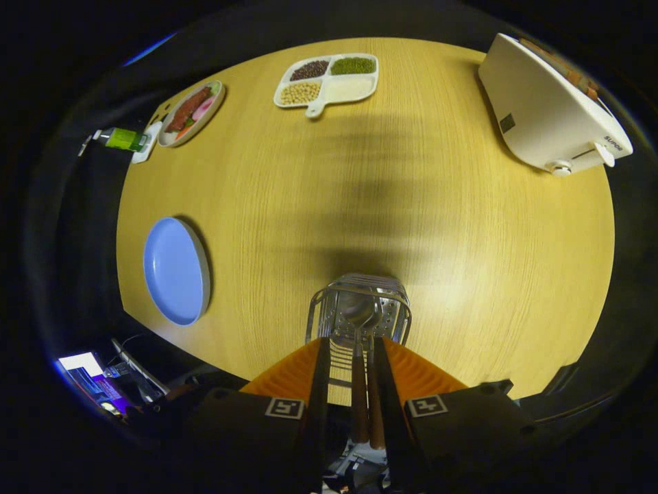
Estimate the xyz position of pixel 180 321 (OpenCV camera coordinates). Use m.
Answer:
(-0.283, 0.152, 0.332)

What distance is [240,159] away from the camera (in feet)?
0.99

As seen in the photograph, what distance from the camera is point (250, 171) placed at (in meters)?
0.30

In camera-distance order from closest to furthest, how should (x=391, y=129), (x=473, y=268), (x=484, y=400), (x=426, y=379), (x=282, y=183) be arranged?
(x=484, y=400) → (x=426, y=379) → (x=473, y=268) → (x=391, y=129) → (x=282, y=183)

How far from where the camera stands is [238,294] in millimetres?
305

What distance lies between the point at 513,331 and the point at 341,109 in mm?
404

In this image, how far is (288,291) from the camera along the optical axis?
10.95 inches

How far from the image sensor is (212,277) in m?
0.32

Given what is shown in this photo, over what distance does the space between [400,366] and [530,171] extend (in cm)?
29.0

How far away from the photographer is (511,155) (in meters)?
0.19

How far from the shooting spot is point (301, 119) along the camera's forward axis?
10.71 inches

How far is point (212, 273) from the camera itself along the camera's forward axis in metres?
0.32

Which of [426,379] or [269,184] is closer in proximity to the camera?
[426,379]

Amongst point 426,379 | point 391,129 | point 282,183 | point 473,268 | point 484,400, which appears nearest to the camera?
point 484,400

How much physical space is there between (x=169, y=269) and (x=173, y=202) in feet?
0.48

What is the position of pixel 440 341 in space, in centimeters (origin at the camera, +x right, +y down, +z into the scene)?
(12.9, 12.8, 22.0)

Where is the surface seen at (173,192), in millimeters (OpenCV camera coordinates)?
(-312, -126, 355)

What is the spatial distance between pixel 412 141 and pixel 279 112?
8.25 inches

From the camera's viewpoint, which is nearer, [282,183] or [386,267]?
[386,267]

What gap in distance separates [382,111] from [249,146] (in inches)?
7.84

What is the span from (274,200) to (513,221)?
29.5 centimetres

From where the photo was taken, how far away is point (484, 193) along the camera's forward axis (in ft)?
0.66

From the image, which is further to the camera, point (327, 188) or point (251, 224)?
point (251, 224)
